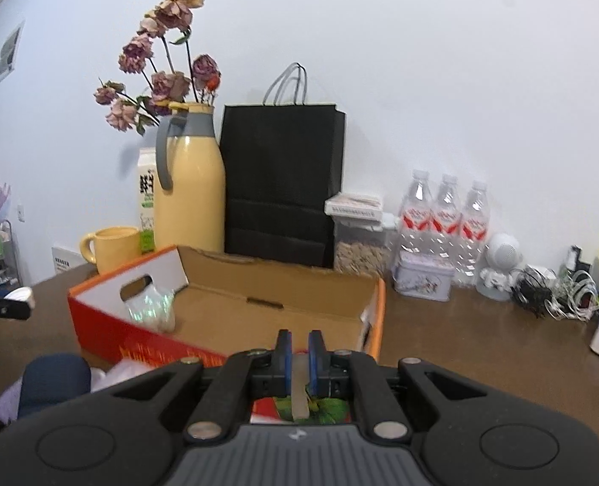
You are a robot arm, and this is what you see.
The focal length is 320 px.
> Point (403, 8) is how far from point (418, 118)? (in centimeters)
27.4 centimeters
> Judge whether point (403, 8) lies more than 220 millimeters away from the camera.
Yes
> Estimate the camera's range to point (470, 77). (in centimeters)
53.4 centimeters
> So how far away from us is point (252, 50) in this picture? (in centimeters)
66.5 centimeters
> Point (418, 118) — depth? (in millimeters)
594 millimeters
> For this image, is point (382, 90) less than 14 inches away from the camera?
No
